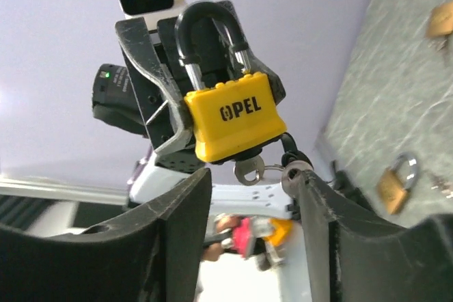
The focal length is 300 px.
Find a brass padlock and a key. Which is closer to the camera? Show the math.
Brass padlock: at (393, 188), depth ≈ 49.2 cm
Key: at (251, 165), depth ≈ 16.0 cm
Comparison: 16.0 < 49.2
Closer: key
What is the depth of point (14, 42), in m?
0.672
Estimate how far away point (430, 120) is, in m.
0.454
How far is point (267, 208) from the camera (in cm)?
56.8
